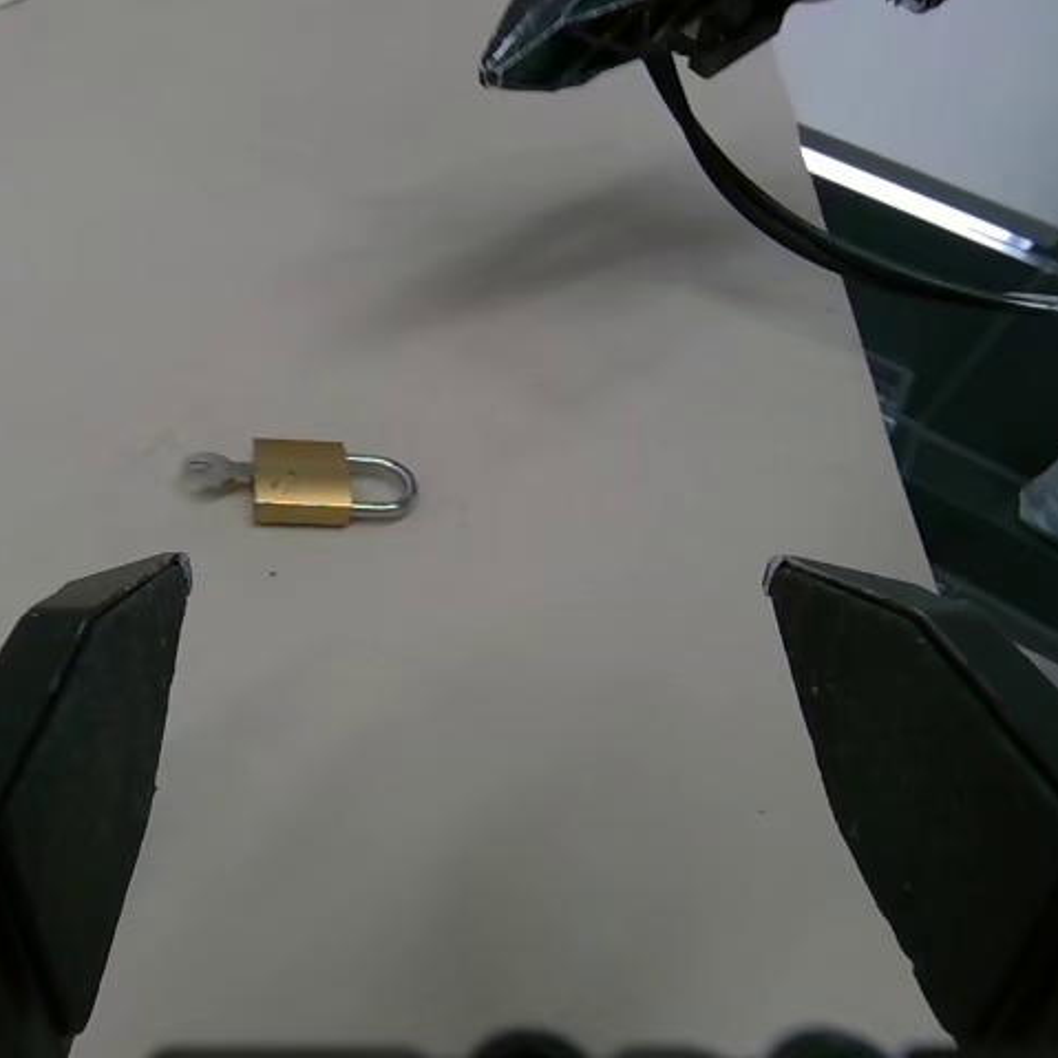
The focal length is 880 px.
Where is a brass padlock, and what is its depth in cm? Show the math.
Position in the image: (301, 478)
Edge pixels: (186, 479), (415, 486)
Apparent size = sqrt((415 - 186)^2 + (486 - 479)^2) = 229 px
Actual size ≈ 6.3 cm
Distance from the camera = focal length * actual size / apparent size = 880 * 6.3 / 229 = 24.2 cm
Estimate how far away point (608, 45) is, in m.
0.226
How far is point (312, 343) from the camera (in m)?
0.278
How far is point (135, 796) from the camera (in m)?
0.084
